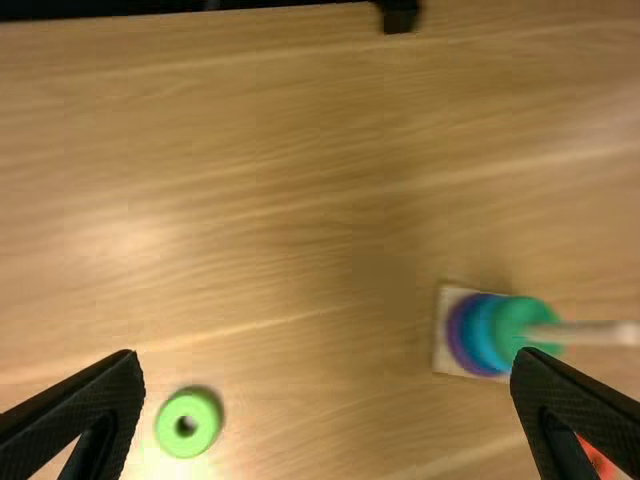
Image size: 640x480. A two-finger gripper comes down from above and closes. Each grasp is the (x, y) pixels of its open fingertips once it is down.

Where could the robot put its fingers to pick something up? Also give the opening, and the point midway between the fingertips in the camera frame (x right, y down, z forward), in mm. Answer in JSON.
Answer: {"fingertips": [[158, 395], [223, 447]], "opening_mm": 72, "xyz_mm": [-115, 159, 336]}

